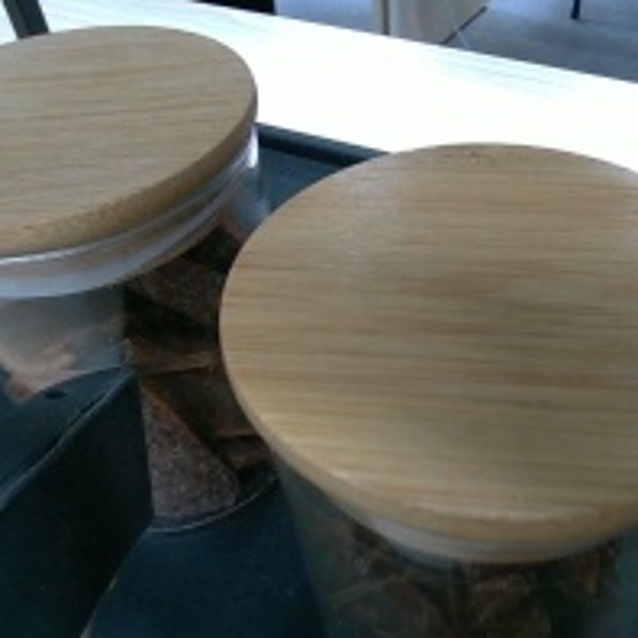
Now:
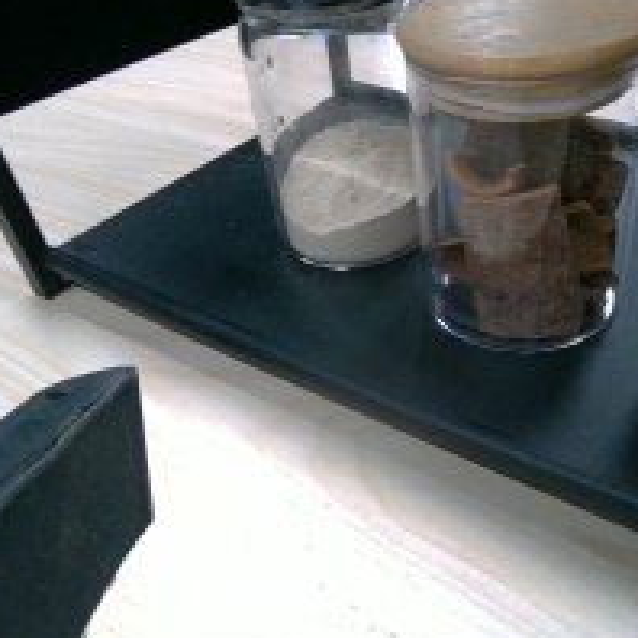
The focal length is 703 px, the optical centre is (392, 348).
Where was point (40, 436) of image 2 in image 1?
on the gripper
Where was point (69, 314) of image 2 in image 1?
out of view
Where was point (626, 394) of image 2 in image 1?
[278, 604]
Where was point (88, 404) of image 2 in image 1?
on the gripper
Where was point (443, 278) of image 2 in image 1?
hidden
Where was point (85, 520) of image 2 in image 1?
on the gripper
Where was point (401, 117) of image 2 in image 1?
out of view
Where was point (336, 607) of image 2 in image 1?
out of view
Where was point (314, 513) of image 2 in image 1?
out of view
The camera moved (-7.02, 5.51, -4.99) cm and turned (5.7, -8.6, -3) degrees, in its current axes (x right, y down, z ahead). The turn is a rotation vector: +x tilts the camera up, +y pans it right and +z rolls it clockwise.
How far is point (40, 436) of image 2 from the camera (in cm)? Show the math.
In image 1: it moves with the camera, so can't triangulate
Estimated depth ≈ 6.6 cm
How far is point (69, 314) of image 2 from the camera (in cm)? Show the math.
In image 1: out of view, so can't triangulate
Estimated depth ≈ 26.6 cm
